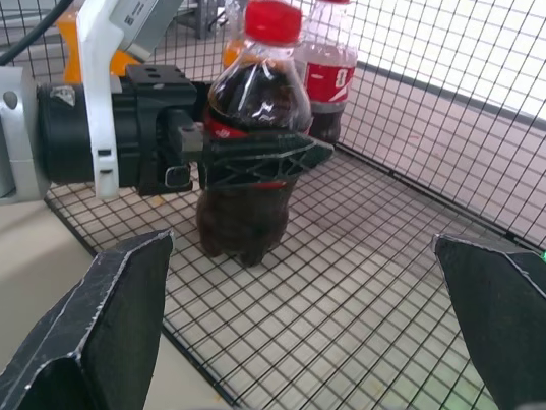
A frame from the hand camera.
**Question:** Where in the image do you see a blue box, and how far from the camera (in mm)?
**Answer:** I can't see the blue box here.

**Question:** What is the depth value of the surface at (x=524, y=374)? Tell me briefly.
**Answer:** In this image, the depth of the surface at (x=524, y=374) is roughly 71 millimeters.

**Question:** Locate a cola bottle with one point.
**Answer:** (x=246, y=222)

